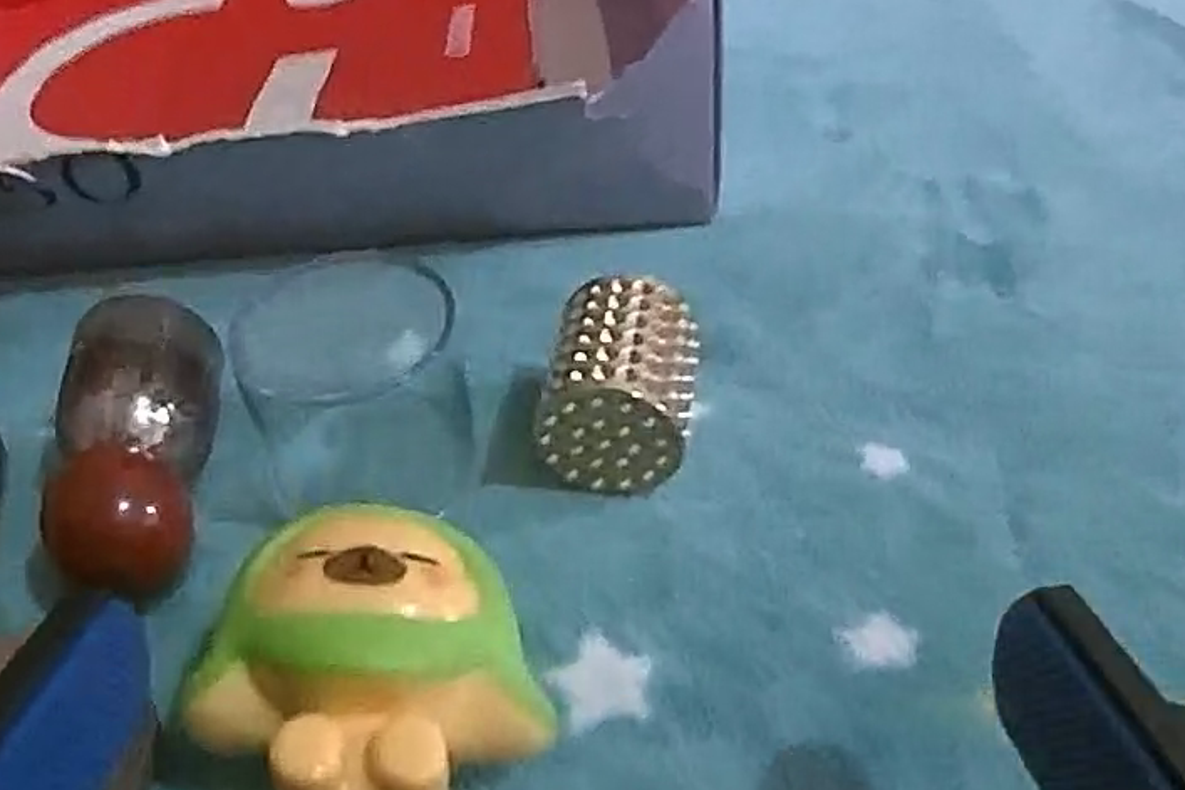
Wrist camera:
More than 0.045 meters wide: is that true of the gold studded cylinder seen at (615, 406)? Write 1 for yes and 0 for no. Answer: 0
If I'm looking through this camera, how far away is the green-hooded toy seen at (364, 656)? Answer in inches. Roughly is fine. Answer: I'd say 4 inches.
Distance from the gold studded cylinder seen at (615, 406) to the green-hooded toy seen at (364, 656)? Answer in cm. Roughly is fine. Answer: 6 centimeters or so.
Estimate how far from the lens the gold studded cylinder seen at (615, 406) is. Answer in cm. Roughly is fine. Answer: It's about 16 centimeters away.
